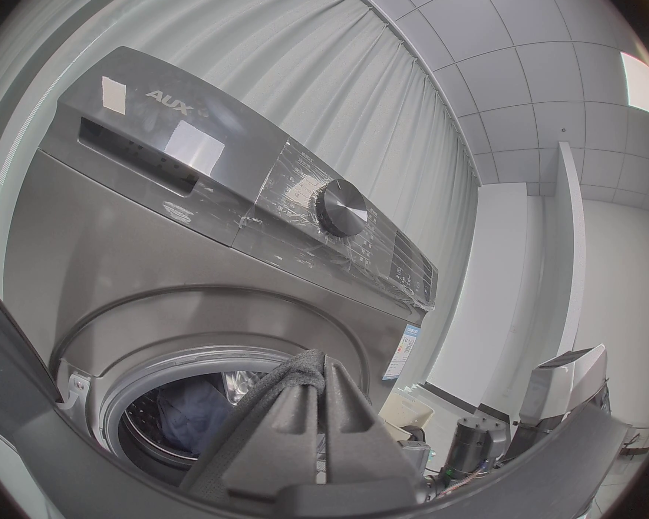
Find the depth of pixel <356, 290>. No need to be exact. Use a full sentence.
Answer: Pixel <356, 290> lies at roughly 23 centimeters from the camera.
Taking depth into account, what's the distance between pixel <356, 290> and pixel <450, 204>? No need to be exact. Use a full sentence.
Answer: A string stretched from pixel <356, 290> to pixel <450, 204> would measure 200 centimeters.
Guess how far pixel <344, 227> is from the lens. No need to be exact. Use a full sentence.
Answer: Pixel <344, 227> is at a depth of 18 centimeters.
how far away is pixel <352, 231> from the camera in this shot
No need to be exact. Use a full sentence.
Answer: Pixel <352, 231> sits 19 centimeters from the camera.
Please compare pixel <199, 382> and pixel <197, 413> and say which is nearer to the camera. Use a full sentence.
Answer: Between pixel <199, 382> and pixel <197, 413>, the one more in the foreground is pixel <197, 413>.
